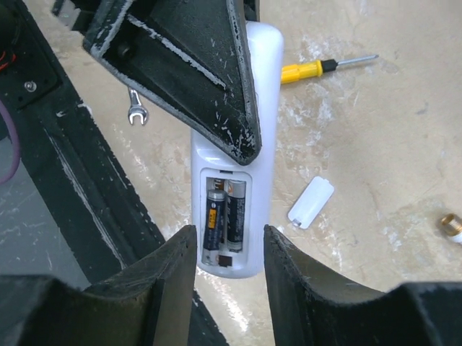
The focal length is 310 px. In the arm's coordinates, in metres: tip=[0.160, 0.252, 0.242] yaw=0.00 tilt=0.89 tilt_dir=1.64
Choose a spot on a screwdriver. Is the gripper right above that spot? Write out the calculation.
Screwdriver: at (299, 71)
Where the gripper would land: (234, 228)
Gap right in the picture ≈ 0.058 m
Gap up in the picture ≈ 0.159 m
Picture right, in the arm's axes = (cos(yaw), sin(yaw)) = (cos(0.00), sin(0.00)) = (1.000, 0.000)
Picture up, in the arm's axes = (-sin(yaw), cos(yaw)) = (0.000, 1.000)
Move = gap right × picture right + gap up × picture up = 0.058 × (1.000, 0.000) + 0.159 × (0.000, 1.000) = (0.058, 0.159) m
New position = tip + move = (0.160, 0.252) + (0.058, 0.159) = (0.218, 0.411) m
Distance to move = √(0.058² + 0.159²) = 0.169 m
Lined up (within 0.02 m)? 0.169 ≥ 0.02, so no
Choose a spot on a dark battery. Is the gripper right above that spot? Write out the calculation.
Dark battery: at (235, 185)
Where the gripper would land: (234, 228)
Gap right in the picture ≈ 0.001 m
Gap up in the picture ≈ 0.023 m
Picture right, in the arm's axes = (cos(yaw), sin(yaw)) = (cos(0.00), sin(0.00)) = (1.000, 0.000)
Picture up, in the arm's axes = (-sin(yaw), cos(yaw)) = (0.000, 1.000)
Move = gap right × picture right + gap up × picture up = 0.001 × (1.000, 0.000) + 0.023 × (0.000, 1.000) = (0.001, 0.023) m
New position = tip + move = (0.160, 0.252) + (0.001, 0.023) = (0.161, 0.275) m
Distance to move = √(0.001² + 0.023²) = 0.023 m
Lined up (within 0.02 m)? 0.023 ≥ 0.02, so no
